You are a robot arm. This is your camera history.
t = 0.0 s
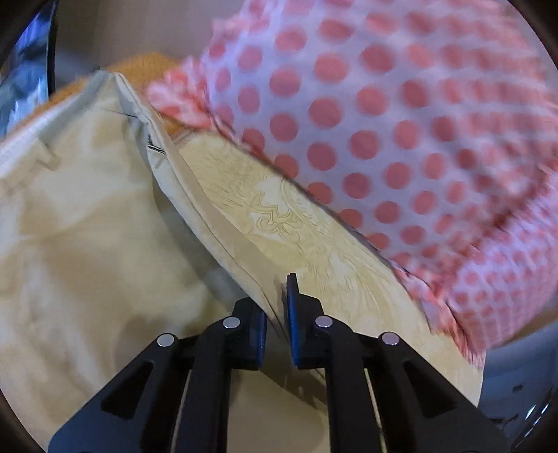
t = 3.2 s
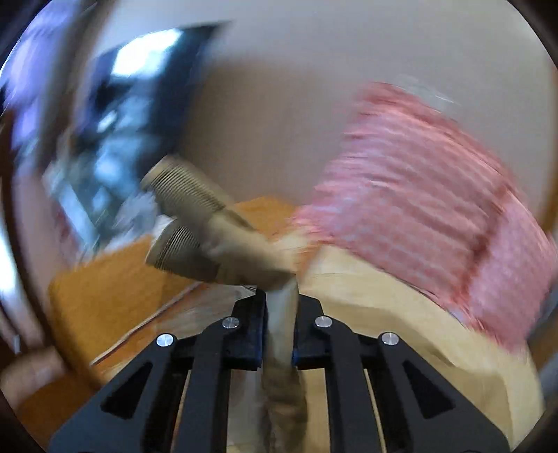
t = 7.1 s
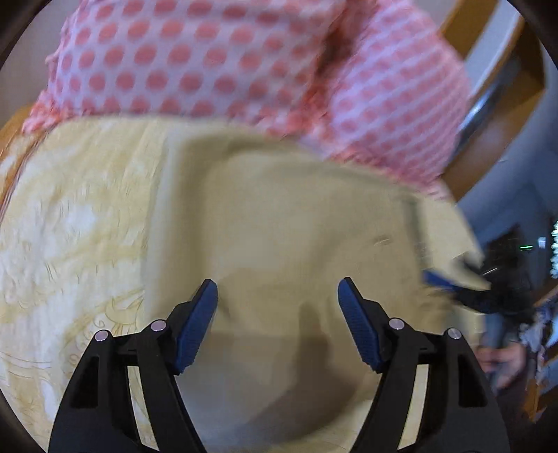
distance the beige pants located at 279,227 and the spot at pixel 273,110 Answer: About 7.5 inches, straight-line.
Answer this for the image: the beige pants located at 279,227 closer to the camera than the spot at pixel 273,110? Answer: Yes
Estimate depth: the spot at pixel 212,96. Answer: Its depth is about 8.9 inches.
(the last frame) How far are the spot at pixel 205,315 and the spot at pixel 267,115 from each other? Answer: Best guess: 10.4 inches.
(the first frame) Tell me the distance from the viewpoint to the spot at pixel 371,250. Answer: The depth is 9.5 inches.
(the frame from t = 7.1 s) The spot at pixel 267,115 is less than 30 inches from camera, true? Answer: Yes
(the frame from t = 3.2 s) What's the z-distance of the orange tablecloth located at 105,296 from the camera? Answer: Depth: 6.4 inches.
